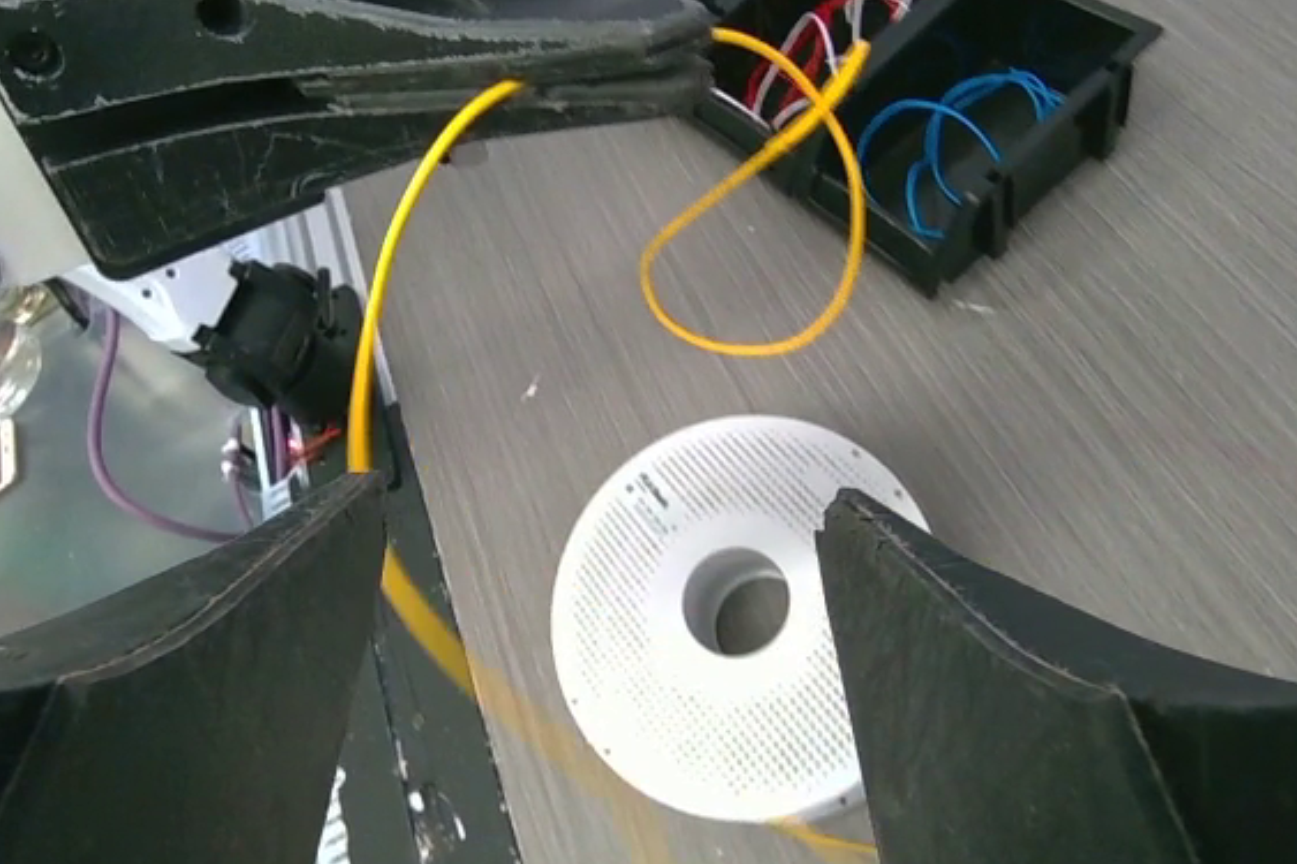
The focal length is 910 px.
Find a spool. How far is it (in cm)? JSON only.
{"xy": [692, 639], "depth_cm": 44.5}
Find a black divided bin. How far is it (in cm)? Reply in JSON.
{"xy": [1024, 58], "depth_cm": 57.6}
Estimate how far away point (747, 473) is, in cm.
47.2
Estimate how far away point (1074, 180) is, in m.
0.545
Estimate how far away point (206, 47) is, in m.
0.158
